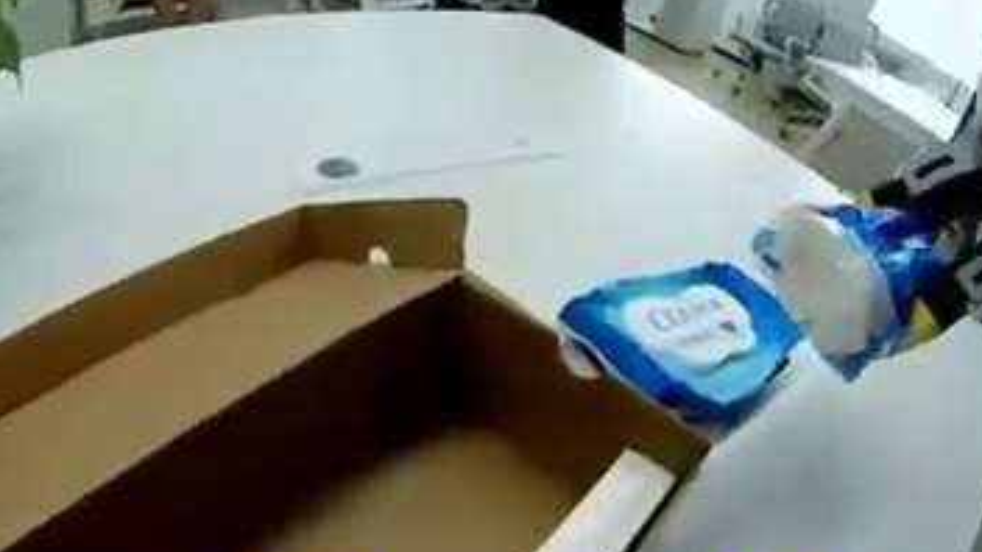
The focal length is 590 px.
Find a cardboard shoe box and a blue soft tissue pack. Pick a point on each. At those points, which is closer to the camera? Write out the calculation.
Cardboard shoe box: at (297, 400), depth ≈ 24.1 cm
Blue soft tissue pack: at (701, 335), depth ≈ 40.1 cm
Comparison: 24.1 < 40.1
Closer: cardboard shoe box
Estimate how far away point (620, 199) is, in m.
0.598
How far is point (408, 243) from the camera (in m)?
0.327
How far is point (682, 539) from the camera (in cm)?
31.5
